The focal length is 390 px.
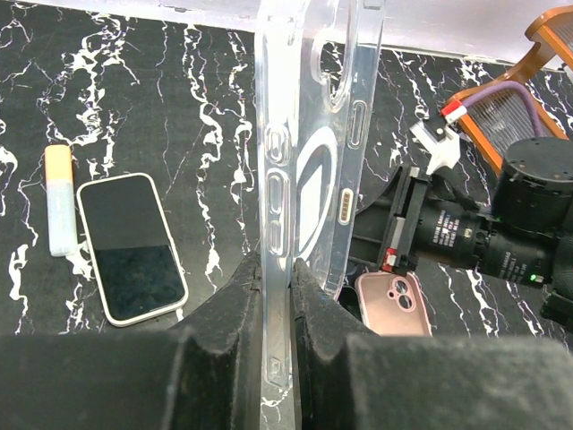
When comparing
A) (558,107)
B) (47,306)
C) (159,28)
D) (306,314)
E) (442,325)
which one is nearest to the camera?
(306,314)

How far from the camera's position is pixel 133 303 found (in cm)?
35.1

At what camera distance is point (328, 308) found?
92 millimetres

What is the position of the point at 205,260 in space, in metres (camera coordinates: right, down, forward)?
(-0.084, 0.047, 0.399)

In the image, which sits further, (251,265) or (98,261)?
(98,261)

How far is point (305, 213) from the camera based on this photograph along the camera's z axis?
0.14 meters

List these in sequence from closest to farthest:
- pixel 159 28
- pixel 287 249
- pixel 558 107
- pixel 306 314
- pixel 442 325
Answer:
pixel 306 314 < pixel 287 249 < pixel 442 325 < pixel 159 28 < pixel 558 107

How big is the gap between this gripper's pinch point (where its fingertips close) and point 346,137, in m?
0.06

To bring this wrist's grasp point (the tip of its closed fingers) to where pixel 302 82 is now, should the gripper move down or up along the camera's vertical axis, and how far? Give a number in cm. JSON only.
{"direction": "up", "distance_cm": 5.6}

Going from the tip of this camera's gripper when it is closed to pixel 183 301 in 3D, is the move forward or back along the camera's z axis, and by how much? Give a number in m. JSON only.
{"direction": "forward", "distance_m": 0.215}

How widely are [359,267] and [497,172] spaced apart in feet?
0.91

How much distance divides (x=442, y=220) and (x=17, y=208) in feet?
1.30

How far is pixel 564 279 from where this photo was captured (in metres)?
0.28

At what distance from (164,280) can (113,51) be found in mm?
314

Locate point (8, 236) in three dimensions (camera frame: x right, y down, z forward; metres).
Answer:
(-0.261, 0.021, 0.357)

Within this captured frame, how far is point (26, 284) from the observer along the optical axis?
344 millimetres

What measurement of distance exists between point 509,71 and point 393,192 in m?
0.40

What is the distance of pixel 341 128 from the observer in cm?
14.6

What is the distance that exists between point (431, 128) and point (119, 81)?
36.6 cm

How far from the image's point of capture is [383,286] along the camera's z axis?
437mm

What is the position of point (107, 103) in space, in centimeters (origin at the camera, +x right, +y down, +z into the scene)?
(-20.9, -13.1, 45.1)

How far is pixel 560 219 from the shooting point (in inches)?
10.67

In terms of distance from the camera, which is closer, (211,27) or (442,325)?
(442,325)

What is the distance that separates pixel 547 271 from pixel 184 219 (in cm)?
33.3

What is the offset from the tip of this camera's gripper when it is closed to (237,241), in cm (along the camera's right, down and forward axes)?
(-4.9, 0.9, 26.9)

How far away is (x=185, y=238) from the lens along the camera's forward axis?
0.40m

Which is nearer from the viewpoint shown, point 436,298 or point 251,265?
point 251,265
